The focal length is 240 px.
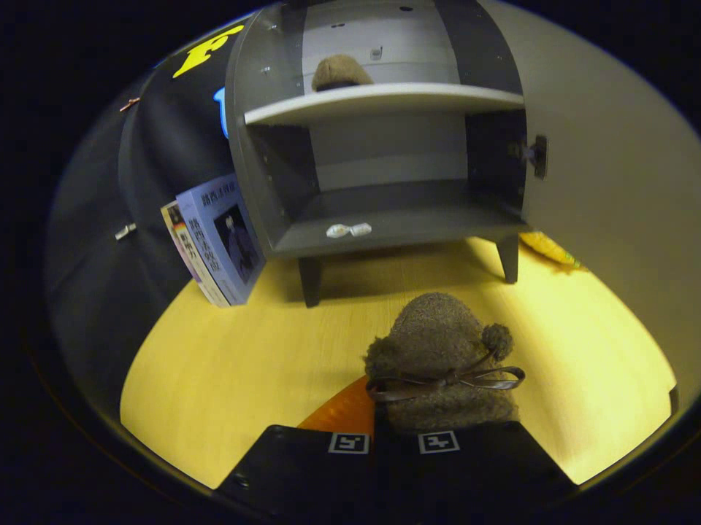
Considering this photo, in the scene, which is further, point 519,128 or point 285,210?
point 285,210

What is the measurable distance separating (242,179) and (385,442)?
0.314 m

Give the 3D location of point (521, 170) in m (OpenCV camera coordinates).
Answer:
(0.228, -0.154, 0.247)

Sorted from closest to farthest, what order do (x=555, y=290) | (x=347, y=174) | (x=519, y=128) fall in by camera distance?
(x=519, y=128), (x=555, y=290), (x=347, y=174)

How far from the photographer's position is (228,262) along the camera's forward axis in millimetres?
414

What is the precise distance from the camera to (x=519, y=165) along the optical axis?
249mm

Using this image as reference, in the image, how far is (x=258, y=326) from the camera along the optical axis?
1.237ft

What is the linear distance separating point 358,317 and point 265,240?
0.184 metres

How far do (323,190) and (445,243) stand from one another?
32.4cm

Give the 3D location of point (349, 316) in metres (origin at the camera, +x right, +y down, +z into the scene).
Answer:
(-0.003, 0.093, 0.355)

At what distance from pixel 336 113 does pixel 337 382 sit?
43.3cm

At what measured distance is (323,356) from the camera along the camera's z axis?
299 millimetres

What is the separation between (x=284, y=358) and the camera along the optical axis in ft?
1.011

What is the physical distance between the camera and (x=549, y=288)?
293mm

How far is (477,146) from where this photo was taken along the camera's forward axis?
383mm

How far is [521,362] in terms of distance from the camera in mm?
210

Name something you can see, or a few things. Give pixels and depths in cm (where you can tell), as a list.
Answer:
- brown woolly shoe (441,357)
- cabinet (382,146): 48.3 cm
- yellow tabletop (228,364): 31.3 cm

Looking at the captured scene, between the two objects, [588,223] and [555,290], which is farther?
[555,290]
